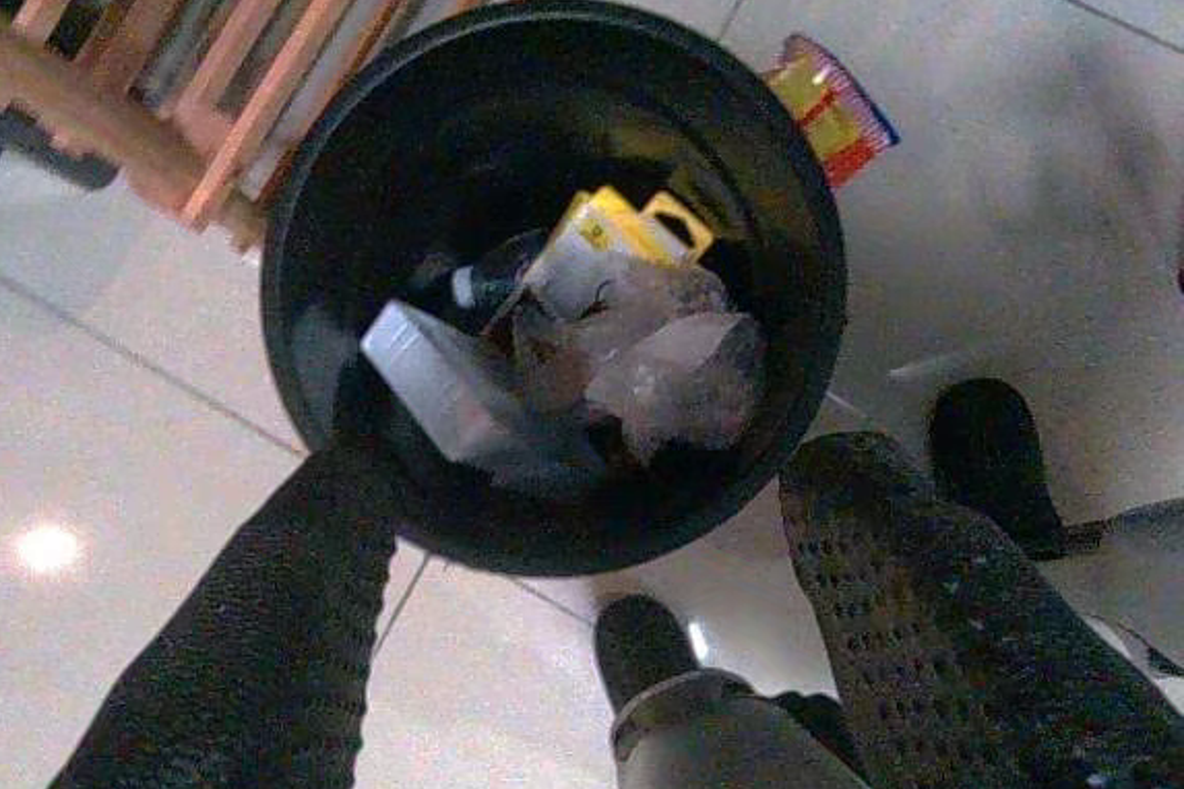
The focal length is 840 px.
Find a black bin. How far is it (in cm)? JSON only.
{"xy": [474, 133], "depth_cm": 48.9}
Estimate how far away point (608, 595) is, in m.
0.617
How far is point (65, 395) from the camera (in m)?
0.647
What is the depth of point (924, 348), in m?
0.614
